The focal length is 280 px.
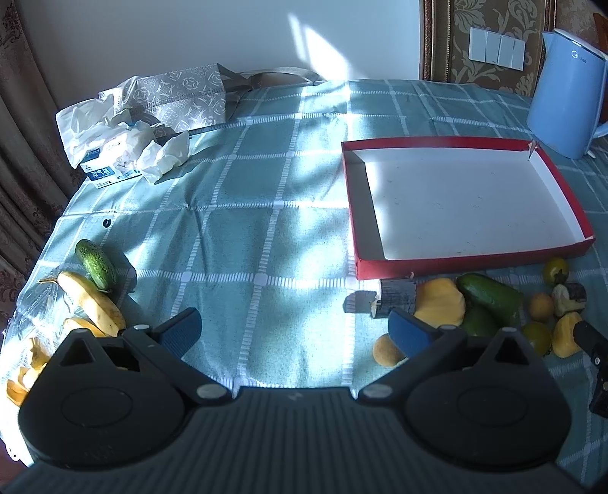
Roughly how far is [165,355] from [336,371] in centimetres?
17.4

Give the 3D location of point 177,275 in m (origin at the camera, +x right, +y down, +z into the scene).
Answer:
(-0.134, 0.039, 0.303)

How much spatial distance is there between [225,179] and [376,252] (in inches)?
9.18

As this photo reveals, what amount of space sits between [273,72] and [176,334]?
1.882 ft

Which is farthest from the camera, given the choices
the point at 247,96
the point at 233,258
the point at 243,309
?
the point at 247,96

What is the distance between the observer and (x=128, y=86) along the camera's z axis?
0.439 m

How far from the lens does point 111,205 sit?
0.410 metres

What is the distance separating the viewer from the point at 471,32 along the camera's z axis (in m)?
0.431

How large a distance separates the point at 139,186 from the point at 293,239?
30.6 centimetres

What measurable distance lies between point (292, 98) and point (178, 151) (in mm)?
257

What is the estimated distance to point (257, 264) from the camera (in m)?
0.290

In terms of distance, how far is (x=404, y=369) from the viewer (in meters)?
0.068

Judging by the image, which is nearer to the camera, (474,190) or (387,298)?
(387,298)

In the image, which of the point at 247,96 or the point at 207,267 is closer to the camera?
the point at 207,267

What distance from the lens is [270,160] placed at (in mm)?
403

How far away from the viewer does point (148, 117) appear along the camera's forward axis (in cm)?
47.4

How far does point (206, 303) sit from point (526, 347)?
0.270 m

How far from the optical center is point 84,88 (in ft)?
2.307

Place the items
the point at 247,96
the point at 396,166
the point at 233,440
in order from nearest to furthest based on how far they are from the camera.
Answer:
the point at 233,440 → the point at 396,166 → the point at 247,96

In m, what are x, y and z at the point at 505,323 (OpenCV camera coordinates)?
(0.187, 0.073, 0.191)

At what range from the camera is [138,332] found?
0.086m

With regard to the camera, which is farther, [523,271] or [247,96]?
[247,96]

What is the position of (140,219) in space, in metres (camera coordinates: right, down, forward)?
(-0.226, -0.031, 0.372)
